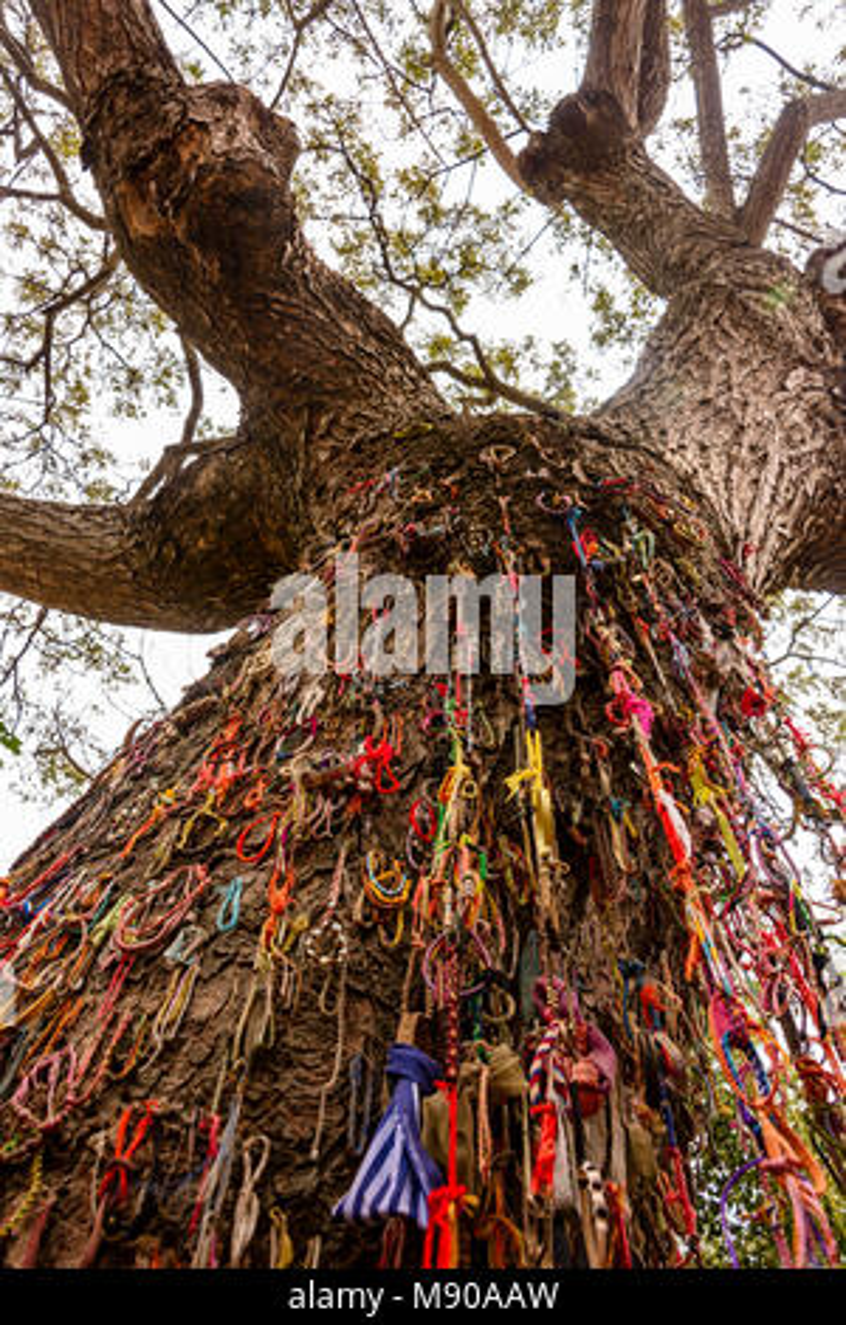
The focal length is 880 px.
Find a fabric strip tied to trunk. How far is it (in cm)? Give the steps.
Position in the image: (396, 1148)
Edge pixels: (382, 1216), (418, 1050)
Size in the image = sqrt((418 - 382)**2 + (1216 - 1050)**2) = 170 px
Real size ~ 15.2 cm
Distance from the camera = focal length * real size / size in the image = 880 * 15.2 / 170 = 78.7 cm
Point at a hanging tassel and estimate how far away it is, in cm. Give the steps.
Position in the image: (446, 1202)
Edge pixels: (441, 1267), (455, 1083)
Size in the image = sqrt((455 - 441)**2 + (1267 - 1083)**2) = 185 px
Real size ~ 15.8 cm
Distance from the camera = focal length * real size / size in the image = 880 * 15.8 / 185 = 75.2 cm
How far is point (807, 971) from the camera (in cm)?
100.6
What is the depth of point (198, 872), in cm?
102.8
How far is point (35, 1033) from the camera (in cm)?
90.6
